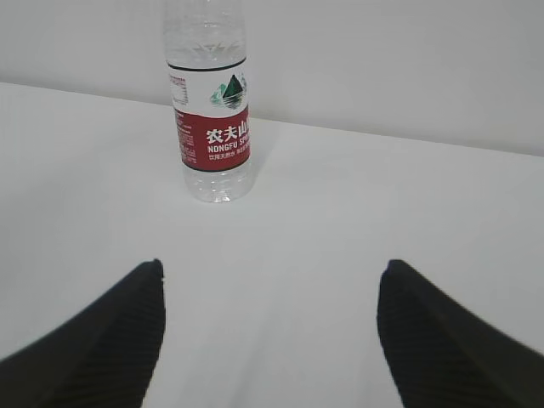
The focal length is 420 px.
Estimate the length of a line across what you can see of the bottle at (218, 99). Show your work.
Physical size ≈ 5.9 cm
Edges: (172, 102), (246, 98)
Size in the image = √((246 - 172)² + (102 - 98)²) = 74 px
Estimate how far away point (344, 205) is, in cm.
37.3
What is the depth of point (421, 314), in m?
0.092
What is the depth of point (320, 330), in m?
0.265
